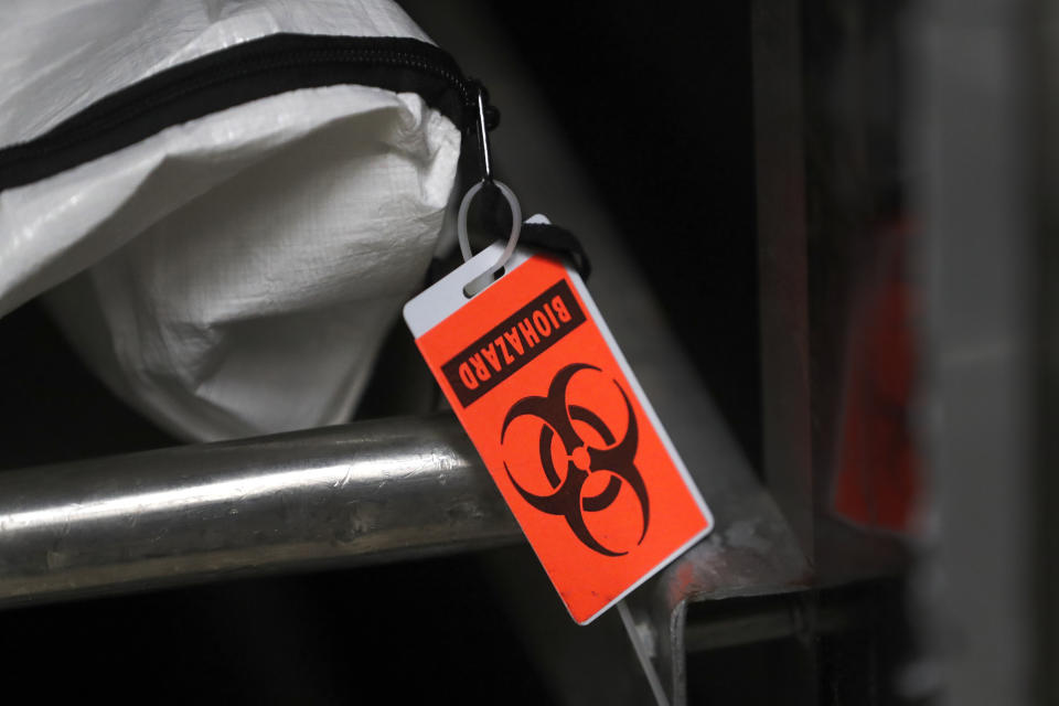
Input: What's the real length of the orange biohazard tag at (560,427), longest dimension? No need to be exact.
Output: 8 cm
